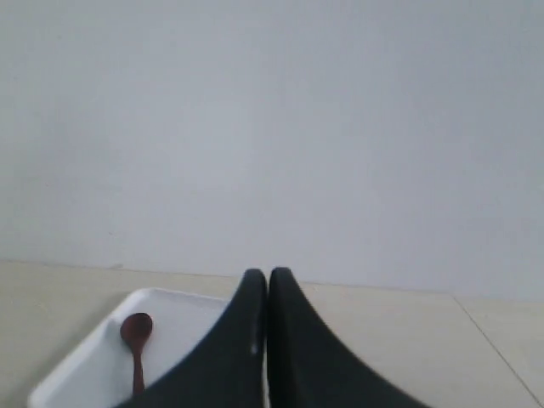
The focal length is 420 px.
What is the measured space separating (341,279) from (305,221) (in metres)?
0.132

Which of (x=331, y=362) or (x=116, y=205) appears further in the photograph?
(x=116, y=205)

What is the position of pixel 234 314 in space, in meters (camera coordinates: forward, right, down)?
(0.089, -0.008, 0.027)

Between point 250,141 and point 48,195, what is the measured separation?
1.131ft

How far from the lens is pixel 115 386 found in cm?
48.1

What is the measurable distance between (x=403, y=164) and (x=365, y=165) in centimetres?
5.9

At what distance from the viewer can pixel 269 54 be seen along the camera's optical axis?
60.3 centimetres

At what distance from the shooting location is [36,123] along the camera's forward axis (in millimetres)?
647

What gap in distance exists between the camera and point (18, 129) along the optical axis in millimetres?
650

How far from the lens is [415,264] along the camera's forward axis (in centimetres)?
73.4

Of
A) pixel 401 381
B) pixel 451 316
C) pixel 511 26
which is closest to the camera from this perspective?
pixel 401 381

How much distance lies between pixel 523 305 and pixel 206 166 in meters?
0.608

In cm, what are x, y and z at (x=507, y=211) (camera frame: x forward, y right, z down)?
(68.8, 38.5, 3.8)

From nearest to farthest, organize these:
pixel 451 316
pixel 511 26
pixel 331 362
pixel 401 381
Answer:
pixel 331 362
pixel 401 381
pixel 511 26
pixel 451 316

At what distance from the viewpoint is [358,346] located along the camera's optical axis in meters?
0.591

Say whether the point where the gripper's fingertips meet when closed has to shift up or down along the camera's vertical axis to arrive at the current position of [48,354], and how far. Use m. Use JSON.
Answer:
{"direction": "down", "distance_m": 0.173}

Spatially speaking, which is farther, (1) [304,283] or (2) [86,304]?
(1) [304,283]

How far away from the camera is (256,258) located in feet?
2.417

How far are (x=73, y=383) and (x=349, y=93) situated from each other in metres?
0.516

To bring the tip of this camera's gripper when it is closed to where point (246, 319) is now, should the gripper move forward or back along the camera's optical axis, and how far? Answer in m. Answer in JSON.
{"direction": "back", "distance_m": 0.032}

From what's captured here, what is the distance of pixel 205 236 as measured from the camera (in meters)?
0.722

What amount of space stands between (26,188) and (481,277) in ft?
2.568

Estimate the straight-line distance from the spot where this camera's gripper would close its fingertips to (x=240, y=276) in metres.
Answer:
0.642

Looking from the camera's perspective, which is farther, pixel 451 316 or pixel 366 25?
pixel 451 316

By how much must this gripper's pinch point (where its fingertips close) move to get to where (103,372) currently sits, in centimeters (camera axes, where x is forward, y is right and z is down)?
(37.9, -19.6, 18.6)

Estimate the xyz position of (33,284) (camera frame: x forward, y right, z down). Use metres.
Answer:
(0.671, -0.375, 0.153)

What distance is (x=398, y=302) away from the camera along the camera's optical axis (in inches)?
28.36
